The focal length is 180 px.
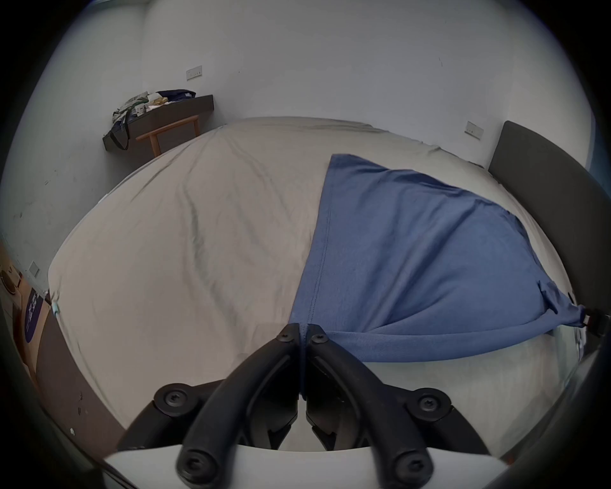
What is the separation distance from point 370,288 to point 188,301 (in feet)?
0.68

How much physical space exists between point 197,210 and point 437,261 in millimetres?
398

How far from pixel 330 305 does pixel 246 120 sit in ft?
4.24

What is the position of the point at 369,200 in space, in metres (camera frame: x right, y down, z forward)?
(0.113, -0.080, 0.300)

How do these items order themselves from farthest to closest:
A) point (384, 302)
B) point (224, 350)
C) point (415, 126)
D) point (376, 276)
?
point (415, 126) > point (376, 276) > point (384, 302) > point (224, 350)

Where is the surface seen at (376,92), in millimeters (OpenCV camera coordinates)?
(454, -986, 828)

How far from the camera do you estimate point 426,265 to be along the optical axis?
0.21 metres

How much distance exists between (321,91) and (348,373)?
1.36m

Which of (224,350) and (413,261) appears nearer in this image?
(224,350)

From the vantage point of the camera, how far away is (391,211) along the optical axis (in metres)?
0.28

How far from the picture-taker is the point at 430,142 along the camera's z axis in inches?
37.48

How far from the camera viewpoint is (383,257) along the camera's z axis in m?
0.22

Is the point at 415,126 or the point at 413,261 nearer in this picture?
the point at 413,261

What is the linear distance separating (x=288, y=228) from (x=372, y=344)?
0.619ft

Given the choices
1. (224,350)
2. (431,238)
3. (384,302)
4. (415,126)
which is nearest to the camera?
(224,350)

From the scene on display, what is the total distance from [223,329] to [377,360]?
14.8cm

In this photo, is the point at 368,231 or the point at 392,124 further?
the point at 392,124

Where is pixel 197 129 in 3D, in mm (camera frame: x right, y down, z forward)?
(-718, -776, 902)

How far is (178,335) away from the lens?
144 millimetres

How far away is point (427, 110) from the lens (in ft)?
2.63

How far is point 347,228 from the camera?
0.829 ft

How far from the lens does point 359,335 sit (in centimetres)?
13.6

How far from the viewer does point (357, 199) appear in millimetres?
302
